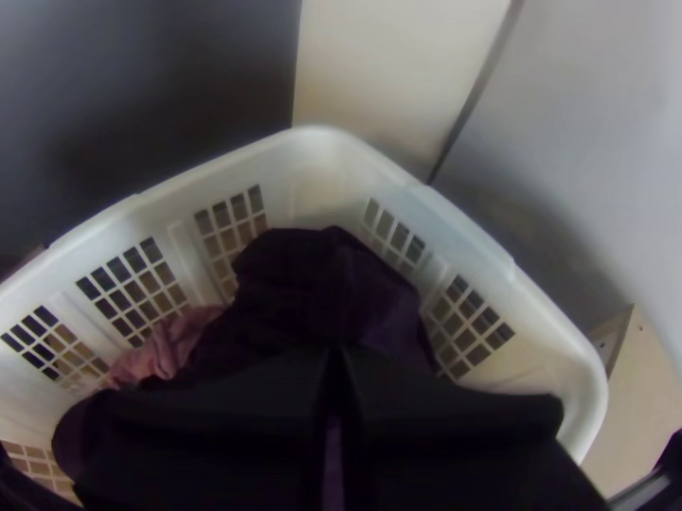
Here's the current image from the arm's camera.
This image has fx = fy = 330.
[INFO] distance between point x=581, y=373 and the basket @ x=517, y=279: 10.6 centimetres
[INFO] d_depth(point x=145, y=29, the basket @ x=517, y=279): 26.9 centimetres
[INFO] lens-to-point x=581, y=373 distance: 21.4 centimetres
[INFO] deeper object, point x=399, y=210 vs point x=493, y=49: point x=493, y=49
